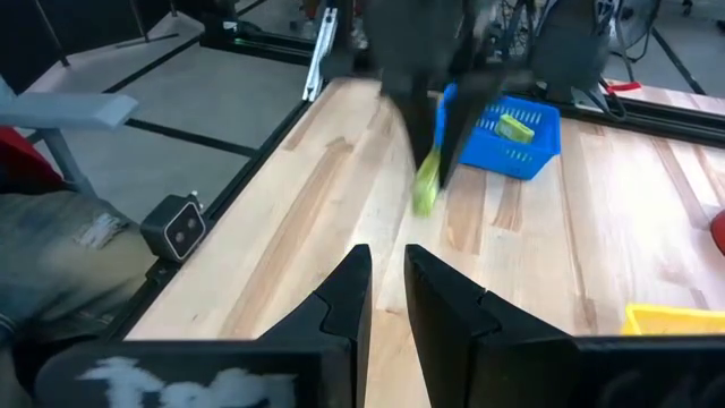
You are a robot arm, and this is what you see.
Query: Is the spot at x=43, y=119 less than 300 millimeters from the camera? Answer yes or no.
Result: No
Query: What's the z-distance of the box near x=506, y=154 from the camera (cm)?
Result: Approximately 45.5 centimeters
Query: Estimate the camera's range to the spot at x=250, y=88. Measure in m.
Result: Approximately 2.200 meters
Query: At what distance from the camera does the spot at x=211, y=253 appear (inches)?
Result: Approximately 14.3 inches
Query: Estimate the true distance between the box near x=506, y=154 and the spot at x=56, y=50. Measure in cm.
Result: Approximately 282.0 centimeters
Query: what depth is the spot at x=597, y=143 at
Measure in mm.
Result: Approximately 543 millimeters
